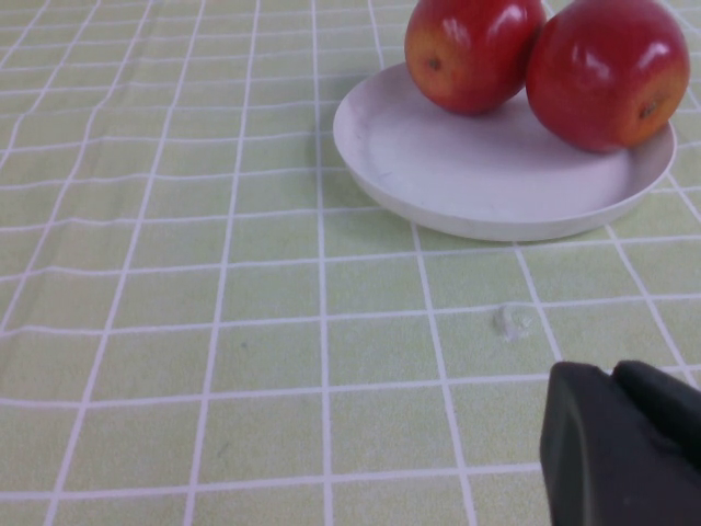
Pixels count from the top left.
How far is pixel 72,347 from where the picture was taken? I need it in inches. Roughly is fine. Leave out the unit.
11
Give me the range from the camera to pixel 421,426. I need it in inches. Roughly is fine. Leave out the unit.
10
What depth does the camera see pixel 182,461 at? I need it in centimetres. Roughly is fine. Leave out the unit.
25
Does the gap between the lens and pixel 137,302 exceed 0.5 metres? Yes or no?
No.
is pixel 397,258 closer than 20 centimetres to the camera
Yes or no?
No.
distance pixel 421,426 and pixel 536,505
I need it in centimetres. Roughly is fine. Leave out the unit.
5
